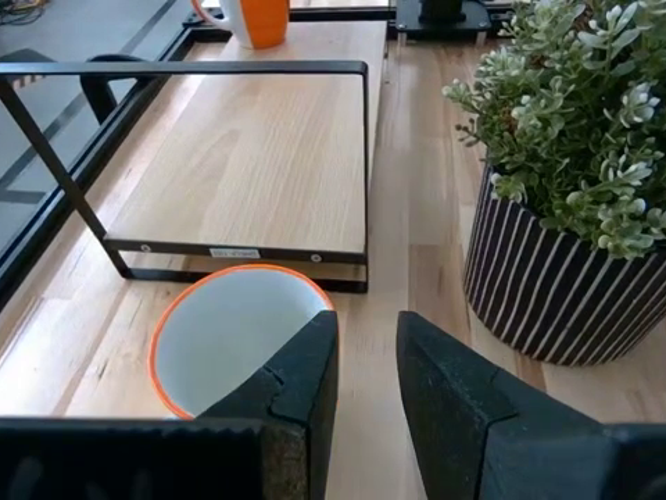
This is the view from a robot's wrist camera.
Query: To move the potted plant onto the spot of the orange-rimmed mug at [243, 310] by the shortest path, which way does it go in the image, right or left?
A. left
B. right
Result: A. left
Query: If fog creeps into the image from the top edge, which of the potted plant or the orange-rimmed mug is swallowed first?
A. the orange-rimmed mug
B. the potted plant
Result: B. the potted plant
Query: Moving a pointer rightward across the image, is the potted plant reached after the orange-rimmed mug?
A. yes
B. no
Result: A. yes
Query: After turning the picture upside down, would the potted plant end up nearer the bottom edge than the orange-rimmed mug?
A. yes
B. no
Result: A. yes
